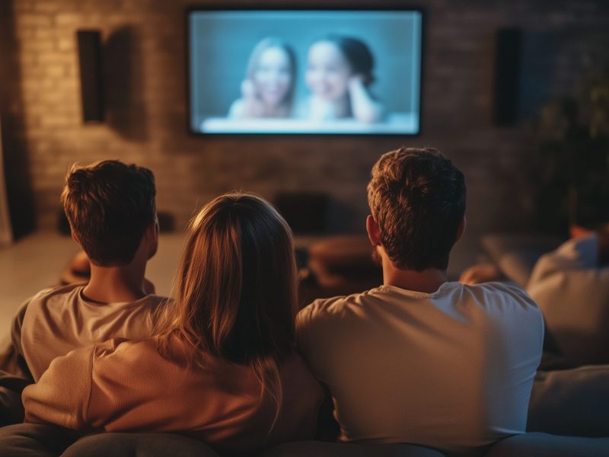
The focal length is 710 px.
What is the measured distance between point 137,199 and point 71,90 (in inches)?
198

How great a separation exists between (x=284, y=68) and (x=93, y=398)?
17.2ft

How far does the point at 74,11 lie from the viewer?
6.11 m

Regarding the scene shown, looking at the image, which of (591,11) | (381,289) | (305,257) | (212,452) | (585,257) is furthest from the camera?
(591,11)

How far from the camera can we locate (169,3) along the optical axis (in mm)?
6113

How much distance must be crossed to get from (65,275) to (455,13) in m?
4.39

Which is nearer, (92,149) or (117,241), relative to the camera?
(117,241)

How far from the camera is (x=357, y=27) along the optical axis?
6.13 m

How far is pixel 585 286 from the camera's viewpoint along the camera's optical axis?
2246 millimetres

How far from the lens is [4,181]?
6164mm

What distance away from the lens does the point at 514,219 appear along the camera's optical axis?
21.2ft

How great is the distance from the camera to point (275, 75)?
6.24 m

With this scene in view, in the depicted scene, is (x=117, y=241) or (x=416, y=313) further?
(x=117, y=241)

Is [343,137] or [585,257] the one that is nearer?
[585,257]

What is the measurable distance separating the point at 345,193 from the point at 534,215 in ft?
5.56

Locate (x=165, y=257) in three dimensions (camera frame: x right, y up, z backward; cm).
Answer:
(-108, -23, -555)

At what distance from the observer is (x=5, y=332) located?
383cm

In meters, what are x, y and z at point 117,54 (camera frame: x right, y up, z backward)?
(-1.61, 1.50, -6.17)

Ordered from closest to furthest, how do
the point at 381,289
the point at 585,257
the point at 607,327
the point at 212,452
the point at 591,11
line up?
the point at 212,452, the point at 381,289, the point at 607,327, the point at 585,257, the point at 591,11

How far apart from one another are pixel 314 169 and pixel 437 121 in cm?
116

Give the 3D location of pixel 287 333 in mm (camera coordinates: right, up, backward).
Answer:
(-33, -204, -1392)

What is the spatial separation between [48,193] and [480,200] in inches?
153

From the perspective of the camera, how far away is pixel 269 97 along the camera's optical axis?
6.26m
